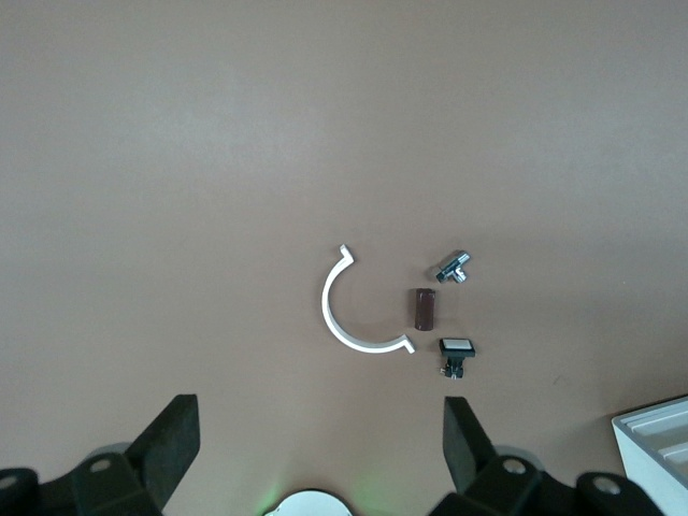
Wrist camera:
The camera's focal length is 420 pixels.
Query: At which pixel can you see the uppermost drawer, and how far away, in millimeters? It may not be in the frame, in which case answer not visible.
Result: not visible
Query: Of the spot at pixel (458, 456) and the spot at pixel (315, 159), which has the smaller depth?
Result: the spot at pixel (458, 456)
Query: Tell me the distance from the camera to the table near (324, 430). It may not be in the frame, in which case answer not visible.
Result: 712 millimetres
